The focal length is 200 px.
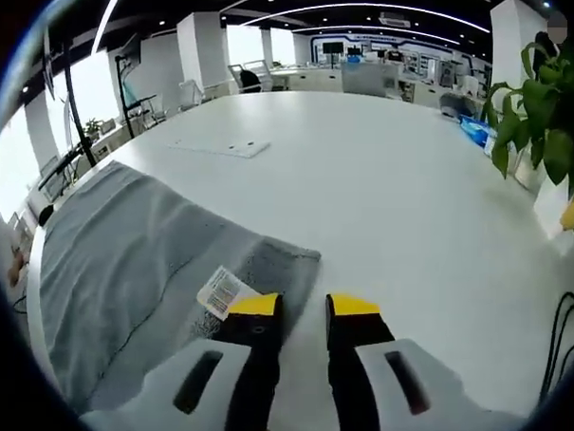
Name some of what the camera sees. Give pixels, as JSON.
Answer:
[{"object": "towel", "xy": [127, 259]}]

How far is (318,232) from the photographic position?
16.9 cm

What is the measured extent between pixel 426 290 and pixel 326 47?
607.6 centimetres

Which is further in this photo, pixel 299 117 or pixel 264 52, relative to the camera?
pixel 264 52

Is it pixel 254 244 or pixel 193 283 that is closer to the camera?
pixel 193 283

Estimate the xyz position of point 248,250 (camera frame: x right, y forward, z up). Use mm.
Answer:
(-32, 161, -28)

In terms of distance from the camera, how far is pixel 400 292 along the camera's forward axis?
11.7 centimetres

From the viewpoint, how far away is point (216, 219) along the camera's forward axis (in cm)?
19.2

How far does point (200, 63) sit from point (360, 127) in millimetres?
4433

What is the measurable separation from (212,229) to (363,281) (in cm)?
14.0

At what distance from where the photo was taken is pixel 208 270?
0.149 meters

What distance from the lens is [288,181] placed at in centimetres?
22.9

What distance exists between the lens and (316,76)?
204.6 cm

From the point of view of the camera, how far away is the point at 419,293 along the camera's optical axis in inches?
4.42

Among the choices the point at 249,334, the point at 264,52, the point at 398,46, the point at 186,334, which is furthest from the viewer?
the point at 264,52

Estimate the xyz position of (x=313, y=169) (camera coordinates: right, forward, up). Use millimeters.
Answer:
(33, 244, 57)

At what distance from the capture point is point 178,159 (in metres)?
0.333

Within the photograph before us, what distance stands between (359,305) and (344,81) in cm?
220.9
